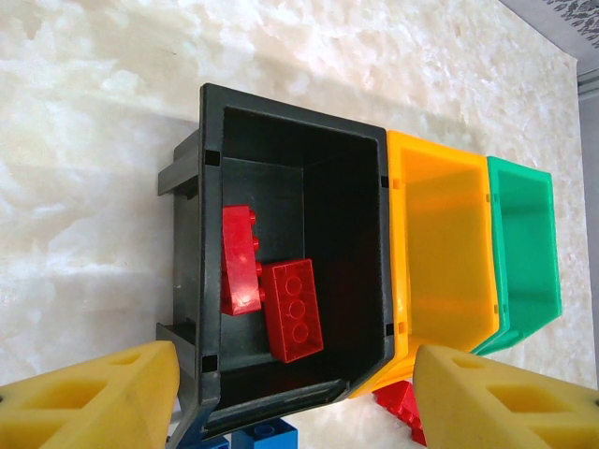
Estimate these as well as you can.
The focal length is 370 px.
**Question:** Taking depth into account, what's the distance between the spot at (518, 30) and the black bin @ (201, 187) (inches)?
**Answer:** approximately 23.0 in

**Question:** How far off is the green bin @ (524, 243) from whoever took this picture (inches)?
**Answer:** approximately 14.8 in

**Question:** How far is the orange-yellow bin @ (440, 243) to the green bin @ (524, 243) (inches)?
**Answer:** approximately 4.7 in

